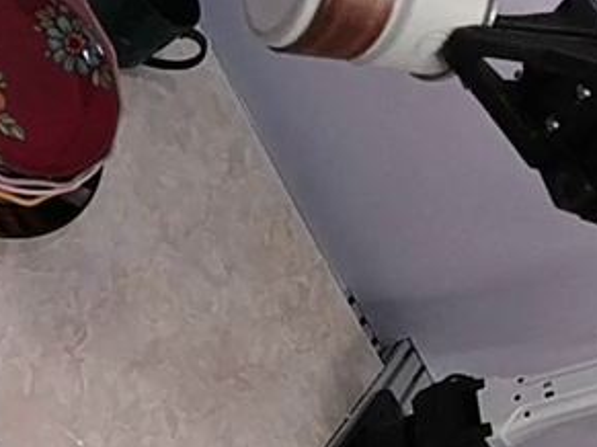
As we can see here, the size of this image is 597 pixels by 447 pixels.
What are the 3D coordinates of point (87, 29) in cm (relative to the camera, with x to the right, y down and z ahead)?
(-16.8, -14.9, 54.1)

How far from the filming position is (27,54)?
49.5cm

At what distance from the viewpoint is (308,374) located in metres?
0.724

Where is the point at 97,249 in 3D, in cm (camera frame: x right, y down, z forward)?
(-16.1, 2.2, 56.6)

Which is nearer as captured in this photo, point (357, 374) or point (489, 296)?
point (357, 374)

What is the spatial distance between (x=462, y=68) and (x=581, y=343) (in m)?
0.645

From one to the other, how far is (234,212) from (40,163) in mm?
293

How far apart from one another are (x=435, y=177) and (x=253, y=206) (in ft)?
0.739

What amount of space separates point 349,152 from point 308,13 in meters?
0.634

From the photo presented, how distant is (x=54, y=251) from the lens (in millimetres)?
529

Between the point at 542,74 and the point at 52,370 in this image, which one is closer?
the point at 542,74

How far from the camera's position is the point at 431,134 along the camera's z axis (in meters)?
0.832

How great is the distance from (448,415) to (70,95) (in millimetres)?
431

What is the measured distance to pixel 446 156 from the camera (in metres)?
0.832

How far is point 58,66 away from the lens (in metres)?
0.514

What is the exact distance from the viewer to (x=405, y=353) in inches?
35.37

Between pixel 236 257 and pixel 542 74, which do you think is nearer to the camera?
pixel 542 74

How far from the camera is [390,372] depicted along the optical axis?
851 millimetres

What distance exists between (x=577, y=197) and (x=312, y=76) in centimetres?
60.4

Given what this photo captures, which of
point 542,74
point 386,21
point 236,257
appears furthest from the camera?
point 236,257

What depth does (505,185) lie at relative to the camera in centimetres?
81.2

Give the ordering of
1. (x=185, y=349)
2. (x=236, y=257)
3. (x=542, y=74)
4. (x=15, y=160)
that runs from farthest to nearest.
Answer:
(x=236, y=257) → (x=185, y=349) → (x=15, y=160) → (x=542, y=74)

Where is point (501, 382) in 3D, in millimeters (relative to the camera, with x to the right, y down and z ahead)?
(183, 147, 634)
